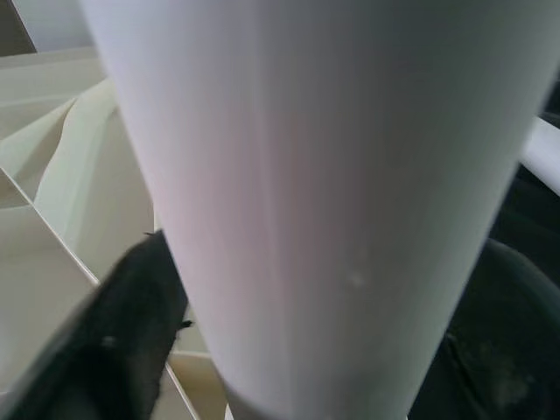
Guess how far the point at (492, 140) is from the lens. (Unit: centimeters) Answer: Relative to the camera, the point at (492, 140) sits at a depth of 5.5 cm.
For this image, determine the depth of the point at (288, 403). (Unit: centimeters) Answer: In this image, the depth of the point at (288, 403) is roughly 6.4 cm.
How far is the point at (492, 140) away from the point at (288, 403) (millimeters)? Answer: A string stretched from the point at (492, 140) to the point at (288, 403) would measure 56 mm.
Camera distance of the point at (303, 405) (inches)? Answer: The camera is separated from the point at (303, 405) by 2.5 in.
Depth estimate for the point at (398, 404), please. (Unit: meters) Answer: Measured from the camera, the point at (398, 404) is 0.071 m away.
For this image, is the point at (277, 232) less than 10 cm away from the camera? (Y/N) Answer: Y
